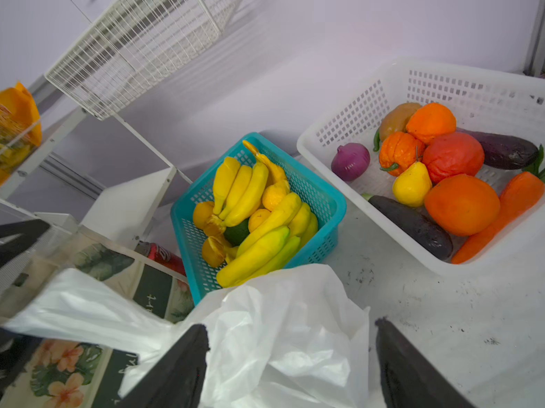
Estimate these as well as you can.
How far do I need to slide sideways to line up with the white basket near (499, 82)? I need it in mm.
I'd say 298 millimeters to the right.
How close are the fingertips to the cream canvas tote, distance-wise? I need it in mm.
Estimated at 346 millimeters.
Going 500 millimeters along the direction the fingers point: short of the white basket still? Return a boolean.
false
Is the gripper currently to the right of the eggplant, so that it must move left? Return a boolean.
false
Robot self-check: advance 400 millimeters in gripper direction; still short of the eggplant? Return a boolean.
false
